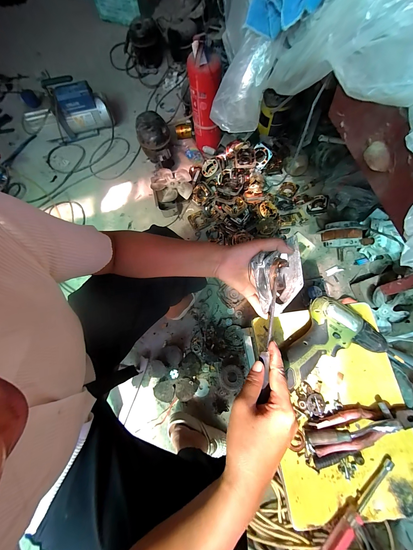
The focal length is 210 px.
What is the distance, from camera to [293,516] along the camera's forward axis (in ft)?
1.168

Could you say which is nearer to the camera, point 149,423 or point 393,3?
point 393,3

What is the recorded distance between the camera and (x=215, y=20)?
100.5 cm

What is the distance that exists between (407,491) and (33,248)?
2.071 ft

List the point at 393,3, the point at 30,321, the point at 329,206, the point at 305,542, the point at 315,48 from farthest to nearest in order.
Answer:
the point at 329,206
the point at 305,542
the point at 315,48
the point at 393,3
the point at 30,321

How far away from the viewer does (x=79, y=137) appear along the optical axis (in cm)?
109.1

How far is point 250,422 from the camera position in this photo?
24.2 centimetres

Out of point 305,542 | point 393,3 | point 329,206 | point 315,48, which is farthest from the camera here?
point 329,206

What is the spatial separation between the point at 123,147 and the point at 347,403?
1.316 m

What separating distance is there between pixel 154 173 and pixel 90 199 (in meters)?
0.337

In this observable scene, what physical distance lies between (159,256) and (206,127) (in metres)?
0.848

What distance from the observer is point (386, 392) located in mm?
388

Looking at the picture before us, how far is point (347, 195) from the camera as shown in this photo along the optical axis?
900 mm

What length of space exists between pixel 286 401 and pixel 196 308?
646mm

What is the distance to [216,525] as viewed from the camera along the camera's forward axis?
0.709ft

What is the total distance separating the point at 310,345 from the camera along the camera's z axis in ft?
1.230

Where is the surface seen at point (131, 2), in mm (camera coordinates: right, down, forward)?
(-424, -1534, 1162)

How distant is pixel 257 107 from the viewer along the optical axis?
53.8cm

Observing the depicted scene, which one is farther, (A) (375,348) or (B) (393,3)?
(A) (375,348)

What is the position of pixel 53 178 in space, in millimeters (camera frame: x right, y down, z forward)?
(-763, -481, 1050)

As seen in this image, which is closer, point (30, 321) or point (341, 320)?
point (30, 321)

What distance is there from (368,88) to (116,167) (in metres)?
1.074

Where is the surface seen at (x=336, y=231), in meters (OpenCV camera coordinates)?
(0.496, -0.167, 0.819)
